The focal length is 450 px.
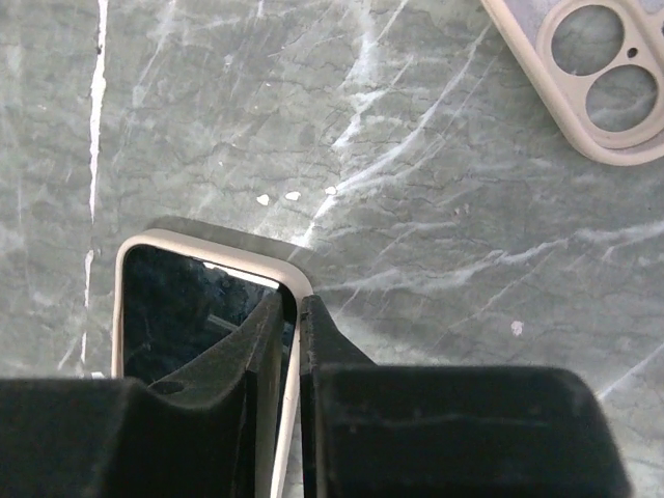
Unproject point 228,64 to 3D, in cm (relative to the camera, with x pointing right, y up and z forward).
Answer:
(-3.3, 5.9, 14.3)

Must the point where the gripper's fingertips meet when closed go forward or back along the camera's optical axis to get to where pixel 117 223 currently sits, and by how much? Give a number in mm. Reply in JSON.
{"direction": "forward", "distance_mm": 23}

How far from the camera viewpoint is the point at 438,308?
15.2 cm

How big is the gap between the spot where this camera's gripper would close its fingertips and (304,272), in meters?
0.014

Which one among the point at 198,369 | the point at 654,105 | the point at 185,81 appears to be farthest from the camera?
the point at 185,81

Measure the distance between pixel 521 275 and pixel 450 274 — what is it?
2.1 centimetres

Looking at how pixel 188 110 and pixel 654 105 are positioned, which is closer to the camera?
pixel 654 105

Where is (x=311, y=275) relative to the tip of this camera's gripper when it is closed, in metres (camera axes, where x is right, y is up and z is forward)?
(0.005, 0.009, 0.010)

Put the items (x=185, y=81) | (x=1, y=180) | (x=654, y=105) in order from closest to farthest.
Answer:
(x=654, y=105) < (x=185, y=81) < (x=1, y=180)

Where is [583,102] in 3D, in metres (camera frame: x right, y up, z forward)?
(0.067, 0.039, 0.122)

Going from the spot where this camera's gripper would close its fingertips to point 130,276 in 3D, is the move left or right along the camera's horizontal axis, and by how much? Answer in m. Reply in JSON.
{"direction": "left", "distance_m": 0.062}

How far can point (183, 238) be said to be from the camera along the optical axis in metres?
0.162

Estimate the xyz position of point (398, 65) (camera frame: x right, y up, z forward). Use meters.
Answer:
(0.019, 0.053, 0.131)

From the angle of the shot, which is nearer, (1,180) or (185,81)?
(185,81)

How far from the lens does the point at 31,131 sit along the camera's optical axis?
0.168 m

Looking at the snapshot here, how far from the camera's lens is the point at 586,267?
137 mm

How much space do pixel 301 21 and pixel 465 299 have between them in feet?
0.330

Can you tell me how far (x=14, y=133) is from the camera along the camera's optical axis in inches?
6.71

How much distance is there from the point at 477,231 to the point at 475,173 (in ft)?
0.059

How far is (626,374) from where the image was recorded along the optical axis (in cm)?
14.4

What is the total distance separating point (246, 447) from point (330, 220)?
9.3cm

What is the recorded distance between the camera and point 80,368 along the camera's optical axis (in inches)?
7.94

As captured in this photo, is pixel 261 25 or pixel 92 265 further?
pixel 92 265

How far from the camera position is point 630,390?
5.71 inches

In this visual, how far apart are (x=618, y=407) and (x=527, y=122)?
96 millimetres

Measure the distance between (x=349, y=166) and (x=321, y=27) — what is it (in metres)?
0.042

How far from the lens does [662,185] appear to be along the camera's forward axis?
0.126 metres
